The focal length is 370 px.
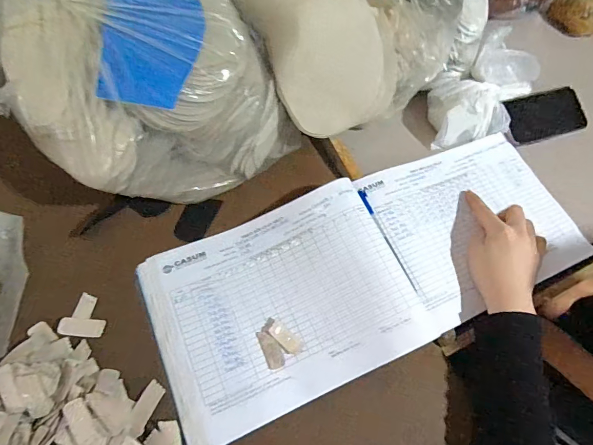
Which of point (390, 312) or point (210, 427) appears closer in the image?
point (210, 427)

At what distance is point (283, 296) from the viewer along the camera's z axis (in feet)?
1.363

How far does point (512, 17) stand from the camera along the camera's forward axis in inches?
27.18

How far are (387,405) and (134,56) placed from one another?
1.397 feet

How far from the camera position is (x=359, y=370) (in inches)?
15.12

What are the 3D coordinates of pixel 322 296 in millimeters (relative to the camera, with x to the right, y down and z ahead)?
(29, 83, 412)

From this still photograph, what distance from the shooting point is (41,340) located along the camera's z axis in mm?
366

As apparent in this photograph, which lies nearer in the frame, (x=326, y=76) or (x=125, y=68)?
(x=125, y=68)

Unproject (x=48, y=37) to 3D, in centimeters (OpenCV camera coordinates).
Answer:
(-22.6, -16.8, 33.4)

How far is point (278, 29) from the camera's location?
380 mm

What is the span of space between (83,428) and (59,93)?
29.9 centimetres

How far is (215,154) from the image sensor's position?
0.400 metres

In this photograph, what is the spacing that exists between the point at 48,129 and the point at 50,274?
5.80 inches

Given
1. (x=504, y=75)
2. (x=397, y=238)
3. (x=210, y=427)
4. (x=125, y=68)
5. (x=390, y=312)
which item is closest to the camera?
(x=125, y=68)

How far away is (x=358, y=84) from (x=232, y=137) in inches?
5.79

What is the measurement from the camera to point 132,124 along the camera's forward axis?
33.2cm

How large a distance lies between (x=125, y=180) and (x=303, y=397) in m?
0.285

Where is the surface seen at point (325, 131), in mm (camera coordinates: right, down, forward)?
(33, -105, 424)

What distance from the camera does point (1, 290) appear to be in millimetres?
375

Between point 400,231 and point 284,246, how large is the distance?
0.144 m

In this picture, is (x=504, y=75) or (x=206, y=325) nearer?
(x=206, y=325)

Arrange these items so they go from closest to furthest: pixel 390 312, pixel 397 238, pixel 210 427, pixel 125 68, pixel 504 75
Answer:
pixel 125 68 < pixel 210 427 < pixel 390 312 < pixel 397 238 < pixel 504 75

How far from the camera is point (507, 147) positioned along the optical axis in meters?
0.535
